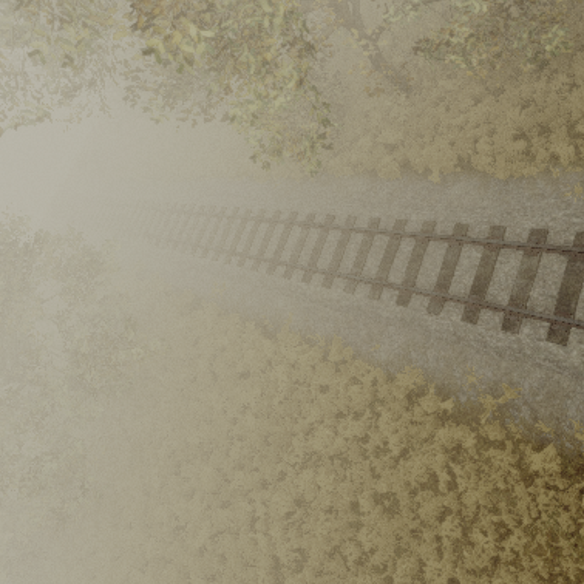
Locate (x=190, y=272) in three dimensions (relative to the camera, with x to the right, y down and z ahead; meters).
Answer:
(-4.49, -0.98, 22.80)

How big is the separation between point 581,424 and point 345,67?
54.4 feet

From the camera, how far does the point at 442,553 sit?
1106 cm

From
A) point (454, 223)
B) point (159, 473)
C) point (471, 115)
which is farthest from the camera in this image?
point (159, 473)

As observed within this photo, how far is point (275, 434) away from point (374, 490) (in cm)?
358

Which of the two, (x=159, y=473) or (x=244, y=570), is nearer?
(x=244, y=570)

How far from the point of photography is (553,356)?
987 cm

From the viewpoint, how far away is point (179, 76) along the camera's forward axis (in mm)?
13725

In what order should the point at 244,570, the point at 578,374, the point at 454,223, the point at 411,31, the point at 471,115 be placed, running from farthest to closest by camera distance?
the point at 411,31
the point at 244,570
the point at 471,115
the point at 454,223
the point at 578,374

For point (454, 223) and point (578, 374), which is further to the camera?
point (454, 223)

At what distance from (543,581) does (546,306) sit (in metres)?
5.24

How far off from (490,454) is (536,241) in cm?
478

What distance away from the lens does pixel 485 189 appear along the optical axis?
41.3 ft

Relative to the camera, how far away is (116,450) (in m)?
22.2

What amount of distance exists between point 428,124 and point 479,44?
363cm

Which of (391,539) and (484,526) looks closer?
(484,526)

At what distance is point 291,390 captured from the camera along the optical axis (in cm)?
1606

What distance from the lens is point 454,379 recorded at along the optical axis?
38.0 feet

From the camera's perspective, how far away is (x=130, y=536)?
62.9 ft

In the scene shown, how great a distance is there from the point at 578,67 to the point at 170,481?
18.3 metres

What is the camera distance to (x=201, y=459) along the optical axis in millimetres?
18096

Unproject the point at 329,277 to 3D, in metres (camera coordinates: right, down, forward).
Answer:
(1.23, -0.52, 15.53)

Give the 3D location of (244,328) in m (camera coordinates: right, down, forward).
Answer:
(-1.71, 1.28, 19.10)
